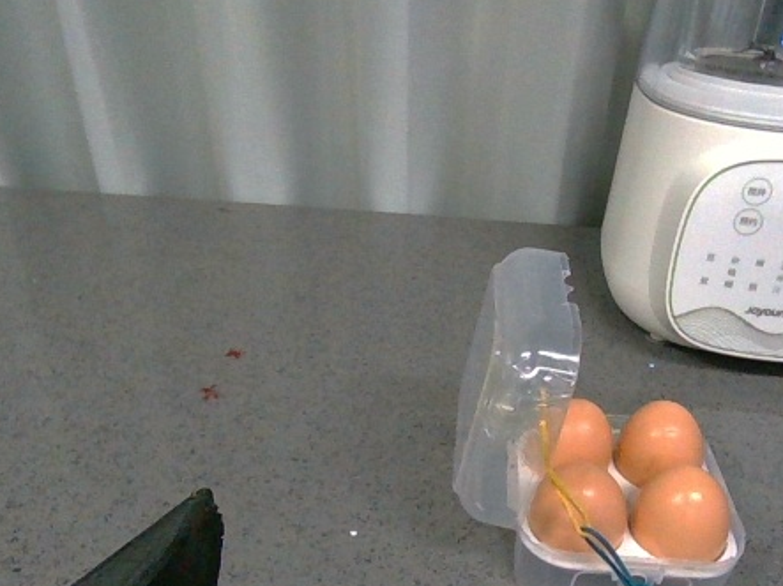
> What lateral offset do the fingertips have to make up to be aligned with the box at (522,368)? Roughly is fine. Tell me briefly.
Should be 2 cm to the right.
> In the direction the gripper is pointing, how far off is the box at (522,368)? Roughly is fine. Tell me briefly.
Approx. 14 cm.
